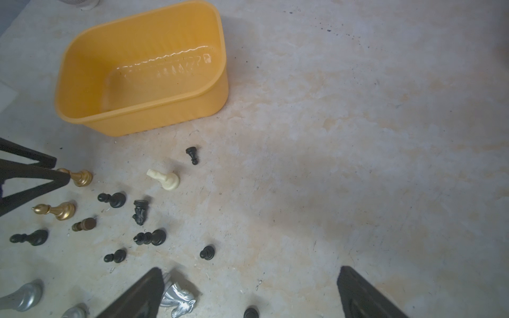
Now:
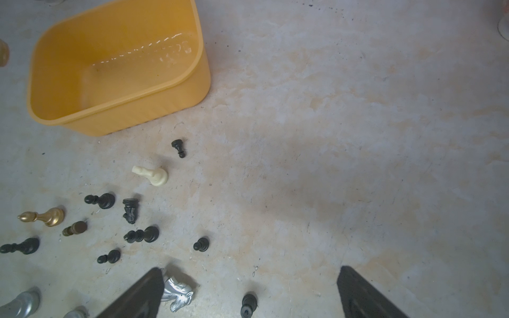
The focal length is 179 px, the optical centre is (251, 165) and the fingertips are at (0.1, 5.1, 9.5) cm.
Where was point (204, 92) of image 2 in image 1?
[221, 104]
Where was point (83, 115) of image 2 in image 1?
[106, 116]
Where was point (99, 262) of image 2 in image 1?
[105, 260]
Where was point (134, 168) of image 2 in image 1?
[148, 171]
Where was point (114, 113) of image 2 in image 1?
[135, 116]
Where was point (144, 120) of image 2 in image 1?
[161, 125]
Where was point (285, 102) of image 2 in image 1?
[299, 120]
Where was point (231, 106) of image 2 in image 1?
[246, 119]
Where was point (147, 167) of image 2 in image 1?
[161, 170]
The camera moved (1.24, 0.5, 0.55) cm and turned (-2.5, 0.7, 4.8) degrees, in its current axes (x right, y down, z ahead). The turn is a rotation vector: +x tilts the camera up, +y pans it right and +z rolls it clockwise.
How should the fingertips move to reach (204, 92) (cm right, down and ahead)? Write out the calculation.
Same point in image 1: (221, 104)
Lens distortion: small
With the camera's turn undone = (221, 104) rotated by (2.5, -0.7, -4.8) degrees = (213, 98)
Shift in x = 213 − 204 = 9 px, too small to triangulate
Estimated depth ≈ 26.1 cm
Right of the camera ≈ -6.9 cm
Down from the camera ≈ -9.9 cm
From the fingertips = (right, down, depth) − fingertips = (-6.9, -9.9, 26.1) − (0.1, 5.1, 9.5) = (-7.0, -15.0, 16.6) cm
Between the fingers? no
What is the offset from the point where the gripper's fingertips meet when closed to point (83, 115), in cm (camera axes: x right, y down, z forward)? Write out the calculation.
Same point in image 1: (106, 116)
Lens distortion: small
With the camera's turn undone = (106, 116) rotated by (2.5, -0.7, -4.8) degrees = (97, 120)
Shift in x = 97 − 83 = 14 px
Pixels from centre = 97 − 251 = -154 px
Depth = (focal length × move right − pixels from centre × move ahead) / shift = (179 × 1.24 − (-154) × 0.55) / 14 = (221.96 − (-84.7)) / 14 = 306.66 / 14 = 21.9 cm
Right of the camera ≈ -20.6 cm
Down from the camera ≈ -5.8 cm
From the fingertips = (right, down, depth) − fingertips = (-20.6, -5.8, 21.9) − (0.1, 5.1, 9.5) = (-20.7, -10.9, 12.4) cm
Between the fingers? no
